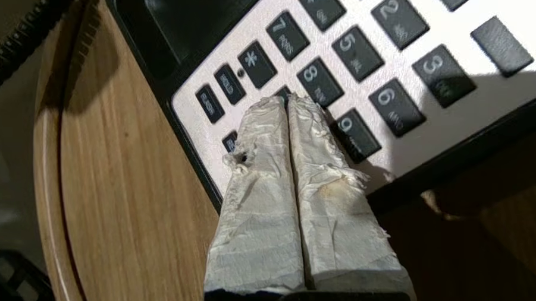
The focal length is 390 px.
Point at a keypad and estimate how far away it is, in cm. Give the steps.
Pixel: (283, 30)
Endpoints: (275, 18), (299, 53)
Apparent size = sqrt((299 - 275)**2 + (53 - 18)**2) = 42 px
Real size ~ 1.5 cm
Depth = focal length * real size / apparent size = 390 * 1.5 / 42 = 13.9 cm
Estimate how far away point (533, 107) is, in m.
0.094
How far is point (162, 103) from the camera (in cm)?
16.7
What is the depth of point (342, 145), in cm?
12.0
